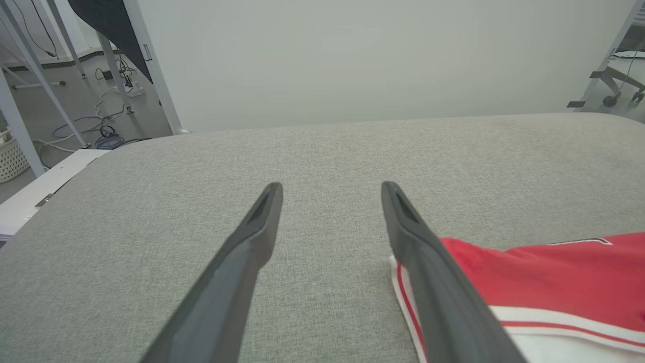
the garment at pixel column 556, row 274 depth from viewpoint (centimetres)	19.9
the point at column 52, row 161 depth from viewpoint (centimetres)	100.5
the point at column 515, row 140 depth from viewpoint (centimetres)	37.5
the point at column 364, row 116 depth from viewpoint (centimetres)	68.8
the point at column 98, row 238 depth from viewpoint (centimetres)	24.3
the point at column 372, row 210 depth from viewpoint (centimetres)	26.1
